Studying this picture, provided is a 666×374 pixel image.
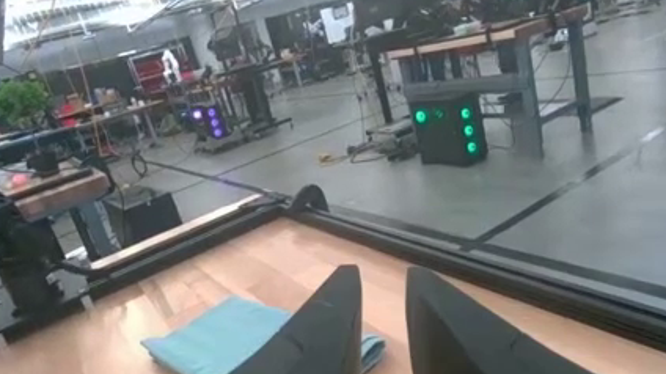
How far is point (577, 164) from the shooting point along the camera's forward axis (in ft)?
10.014

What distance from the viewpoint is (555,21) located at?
125.47 inches

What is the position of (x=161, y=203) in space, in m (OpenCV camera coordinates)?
(-0.896, 0.088, 2.657)

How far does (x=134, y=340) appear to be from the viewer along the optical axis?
550 mm

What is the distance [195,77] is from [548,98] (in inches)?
129.80

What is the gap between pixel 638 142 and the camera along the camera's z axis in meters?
3.111

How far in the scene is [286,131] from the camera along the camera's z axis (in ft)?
17.692

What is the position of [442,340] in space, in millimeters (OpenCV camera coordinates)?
(17, 24, 78)

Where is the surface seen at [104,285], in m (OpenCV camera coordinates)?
(-0.317, 0.136, 0.700)

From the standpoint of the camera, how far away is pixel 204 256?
2.421 feet

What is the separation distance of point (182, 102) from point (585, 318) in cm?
515.3

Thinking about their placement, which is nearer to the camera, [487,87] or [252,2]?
[487,87]

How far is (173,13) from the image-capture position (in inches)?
194.82

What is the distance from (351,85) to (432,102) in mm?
1739

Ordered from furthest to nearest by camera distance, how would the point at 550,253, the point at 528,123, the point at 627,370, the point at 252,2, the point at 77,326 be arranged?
the point at 252,2
the point at 528,123
the point at 550,253
the point at 77,326
the point at 627,370

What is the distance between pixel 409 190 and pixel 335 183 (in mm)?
797

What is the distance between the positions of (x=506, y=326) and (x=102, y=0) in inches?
213.23

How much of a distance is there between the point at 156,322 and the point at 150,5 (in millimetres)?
4924

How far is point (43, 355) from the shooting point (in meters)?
0.574

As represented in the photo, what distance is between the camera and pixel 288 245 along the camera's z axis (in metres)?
0.696

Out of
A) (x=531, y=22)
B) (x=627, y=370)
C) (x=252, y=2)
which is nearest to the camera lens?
(x=627, y=370)

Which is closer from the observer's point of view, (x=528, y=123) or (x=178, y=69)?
(x=528, y=123)

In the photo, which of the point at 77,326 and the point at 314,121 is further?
the point at 314,121
